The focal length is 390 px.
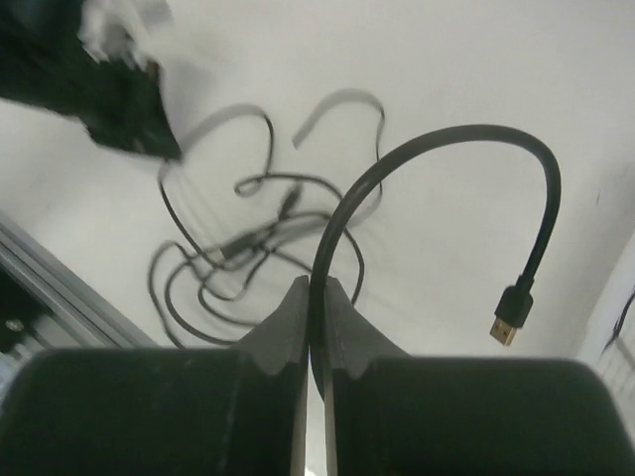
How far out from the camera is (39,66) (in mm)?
292

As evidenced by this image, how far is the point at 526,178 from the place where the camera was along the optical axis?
1.565 feet

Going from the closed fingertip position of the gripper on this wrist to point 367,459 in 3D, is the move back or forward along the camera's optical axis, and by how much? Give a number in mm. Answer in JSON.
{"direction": "back", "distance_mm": 107}

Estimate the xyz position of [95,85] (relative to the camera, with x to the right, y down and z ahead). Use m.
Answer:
(-0.195, -0.130, 0.334)

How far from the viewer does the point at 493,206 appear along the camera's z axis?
470 mm

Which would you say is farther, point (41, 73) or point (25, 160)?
point (25, 160)

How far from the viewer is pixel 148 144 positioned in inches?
15.97

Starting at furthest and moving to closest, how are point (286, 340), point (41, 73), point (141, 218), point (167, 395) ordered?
point (141, 218), point (41, 73), point (286, 340), point (167, 395)

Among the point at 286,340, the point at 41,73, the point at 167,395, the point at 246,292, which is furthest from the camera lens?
the point at 246,292

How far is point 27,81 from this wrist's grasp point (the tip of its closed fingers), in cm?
29.2

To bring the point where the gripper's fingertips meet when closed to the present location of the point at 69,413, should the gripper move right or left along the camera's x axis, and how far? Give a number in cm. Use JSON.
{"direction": "left", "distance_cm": 1.8}

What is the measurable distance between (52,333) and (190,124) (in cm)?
32.3

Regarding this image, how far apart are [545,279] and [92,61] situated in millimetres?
508

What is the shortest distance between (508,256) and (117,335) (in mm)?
480

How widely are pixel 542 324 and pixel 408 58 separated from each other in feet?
1.277

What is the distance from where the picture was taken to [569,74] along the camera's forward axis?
51.5cm

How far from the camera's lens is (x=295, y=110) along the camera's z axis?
53.0cm

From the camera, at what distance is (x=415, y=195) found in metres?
0.481

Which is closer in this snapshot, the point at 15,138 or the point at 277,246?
the point at 277,246

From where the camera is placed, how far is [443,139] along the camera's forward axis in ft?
0.539

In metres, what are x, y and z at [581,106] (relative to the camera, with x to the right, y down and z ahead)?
(0.346, -0.168, 0.501)

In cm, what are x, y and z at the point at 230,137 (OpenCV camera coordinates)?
(-12.0, -13.4, 52.6)

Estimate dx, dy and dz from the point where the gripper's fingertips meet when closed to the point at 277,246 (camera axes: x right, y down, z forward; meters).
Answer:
(-0.049, -0.004, 0.327)

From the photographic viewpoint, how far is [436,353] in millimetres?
424

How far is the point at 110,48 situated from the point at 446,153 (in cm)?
38.6

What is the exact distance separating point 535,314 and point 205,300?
0.384 meters

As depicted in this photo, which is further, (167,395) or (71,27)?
(71,27)
